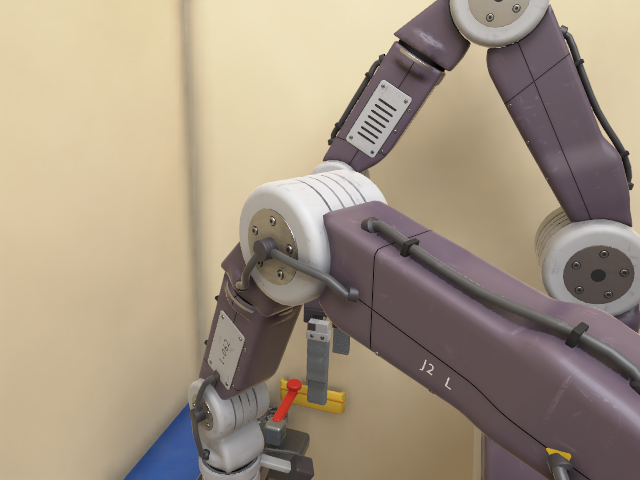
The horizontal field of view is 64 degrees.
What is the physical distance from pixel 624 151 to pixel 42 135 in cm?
58.8

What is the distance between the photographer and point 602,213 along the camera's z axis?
51.0 cm

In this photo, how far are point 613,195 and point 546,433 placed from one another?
0.34 meters

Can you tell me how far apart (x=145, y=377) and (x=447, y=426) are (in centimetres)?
49.4

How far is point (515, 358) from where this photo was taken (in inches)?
9.72

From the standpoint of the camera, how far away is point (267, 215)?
0.35 meters

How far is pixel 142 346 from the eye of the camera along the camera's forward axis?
766 millimetres

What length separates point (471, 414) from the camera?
274 millimetres

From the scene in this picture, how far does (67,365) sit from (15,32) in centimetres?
37.2

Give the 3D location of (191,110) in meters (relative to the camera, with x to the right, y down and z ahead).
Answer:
(-0.200, -0.202, 0.797)

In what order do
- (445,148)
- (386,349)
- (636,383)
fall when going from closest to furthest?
(636,383) → (386,349) → (445,148)

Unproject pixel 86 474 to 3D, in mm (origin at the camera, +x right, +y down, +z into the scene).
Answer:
(-310, 312, 680)

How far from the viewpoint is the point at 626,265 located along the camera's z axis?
0.50 meters

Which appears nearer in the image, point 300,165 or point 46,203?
point 46,203

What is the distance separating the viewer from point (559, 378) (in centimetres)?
23.0

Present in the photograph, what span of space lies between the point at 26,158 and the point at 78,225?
10.7 cm

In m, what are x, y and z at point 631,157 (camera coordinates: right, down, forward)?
(0.391, -0.104, 0.643)

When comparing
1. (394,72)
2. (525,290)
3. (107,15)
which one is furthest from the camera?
(107,15)

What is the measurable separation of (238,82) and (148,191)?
208 millimetres

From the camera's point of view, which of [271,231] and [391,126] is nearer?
[271,231]

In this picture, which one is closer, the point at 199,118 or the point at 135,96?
the point at 135,96

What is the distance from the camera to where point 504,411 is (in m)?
0.26

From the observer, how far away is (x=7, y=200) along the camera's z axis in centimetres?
50.3
